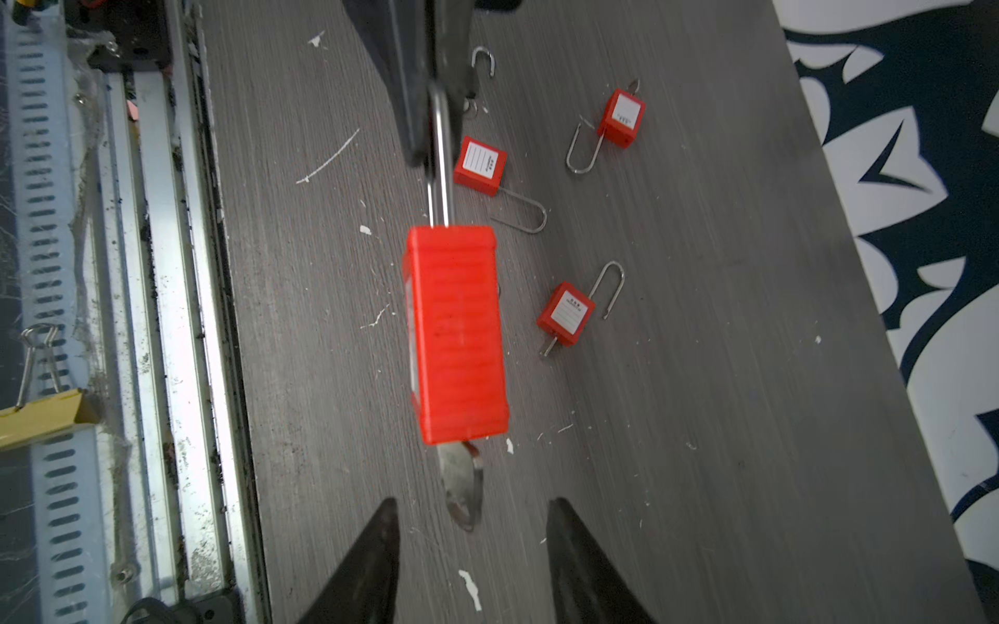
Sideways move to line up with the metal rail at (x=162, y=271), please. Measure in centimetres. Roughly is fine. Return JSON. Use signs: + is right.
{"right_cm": -26}

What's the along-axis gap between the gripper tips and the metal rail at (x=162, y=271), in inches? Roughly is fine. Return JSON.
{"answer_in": 8}

